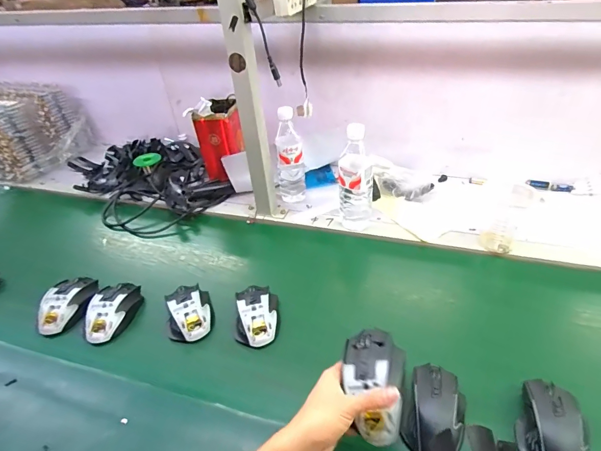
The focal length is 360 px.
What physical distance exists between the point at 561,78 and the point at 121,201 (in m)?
1.07

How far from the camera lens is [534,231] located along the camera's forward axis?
0.73 m

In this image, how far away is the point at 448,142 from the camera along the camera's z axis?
0.88m

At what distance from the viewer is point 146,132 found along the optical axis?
4.148 feet

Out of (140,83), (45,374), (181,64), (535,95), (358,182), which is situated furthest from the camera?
(140,83)

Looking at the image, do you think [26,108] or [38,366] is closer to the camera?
[38,366]

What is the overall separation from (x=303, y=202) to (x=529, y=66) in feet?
1.93

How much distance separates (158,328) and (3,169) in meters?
0.80

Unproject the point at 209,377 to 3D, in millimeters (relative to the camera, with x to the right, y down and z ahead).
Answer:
(-134, 225, 556)

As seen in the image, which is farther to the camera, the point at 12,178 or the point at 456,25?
the point at 12,178

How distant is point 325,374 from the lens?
16.48 inches

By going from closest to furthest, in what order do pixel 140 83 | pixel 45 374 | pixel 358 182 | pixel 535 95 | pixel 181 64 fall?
pixel 45 374
pixel 358 182
pixel 535 95
pixel 181 64
pixel 140 83

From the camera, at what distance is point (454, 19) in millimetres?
738

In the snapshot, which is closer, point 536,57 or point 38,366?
point 38,366

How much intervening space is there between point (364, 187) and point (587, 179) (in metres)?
0.55

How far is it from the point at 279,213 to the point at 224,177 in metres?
0.21

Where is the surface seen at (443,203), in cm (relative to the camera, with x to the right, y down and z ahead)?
(33.9, -5.4, 82.4)

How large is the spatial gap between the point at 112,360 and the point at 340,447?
0.38m

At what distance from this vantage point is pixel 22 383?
0.56 metres

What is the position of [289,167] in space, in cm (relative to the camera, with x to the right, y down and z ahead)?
(-2.5, -13.6, 83.0)

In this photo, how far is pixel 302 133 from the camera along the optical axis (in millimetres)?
904

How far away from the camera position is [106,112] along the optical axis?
3.952ft

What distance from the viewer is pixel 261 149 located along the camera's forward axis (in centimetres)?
75.6
